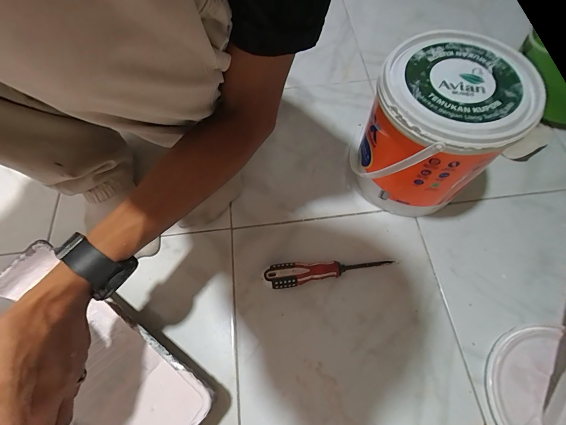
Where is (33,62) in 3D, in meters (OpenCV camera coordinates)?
(-0.107, -0.065, 0.124)

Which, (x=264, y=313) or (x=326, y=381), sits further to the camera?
(x=264, y=313)

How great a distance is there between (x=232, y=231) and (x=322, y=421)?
287 millimetres

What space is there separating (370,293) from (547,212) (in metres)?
0.356

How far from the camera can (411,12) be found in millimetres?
657

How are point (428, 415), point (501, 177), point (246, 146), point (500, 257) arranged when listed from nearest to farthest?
point (246, 146) < point (428, 415) < point (500, 257) < point (501, 177)

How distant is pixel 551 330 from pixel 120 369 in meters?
0.576

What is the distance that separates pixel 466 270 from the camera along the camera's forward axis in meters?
0.432

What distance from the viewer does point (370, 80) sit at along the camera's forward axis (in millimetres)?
594

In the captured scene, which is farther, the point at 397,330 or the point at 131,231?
the point at 397,330

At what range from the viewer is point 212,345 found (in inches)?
15.87

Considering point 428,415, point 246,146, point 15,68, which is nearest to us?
point 15,68

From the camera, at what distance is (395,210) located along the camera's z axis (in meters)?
0.467

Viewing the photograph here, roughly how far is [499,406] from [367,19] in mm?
858

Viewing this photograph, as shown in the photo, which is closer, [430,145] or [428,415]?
[430,145]

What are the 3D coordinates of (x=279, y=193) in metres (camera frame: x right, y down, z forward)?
(-0.006, -0.032, 0.498)

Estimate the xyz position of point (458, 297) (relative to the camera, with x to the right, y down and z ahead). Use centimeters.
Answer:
(25.4, 12.3, 41.8)

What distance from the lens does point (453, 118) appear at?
1.026 ft

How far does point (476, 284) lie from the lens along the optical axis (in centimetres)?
42.5

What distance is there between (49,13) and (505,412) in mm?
549

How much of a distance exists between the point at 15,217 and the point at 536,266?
849 mm

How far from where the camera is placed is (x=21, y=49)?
11.9cm

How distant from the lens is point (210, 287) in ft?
1.428
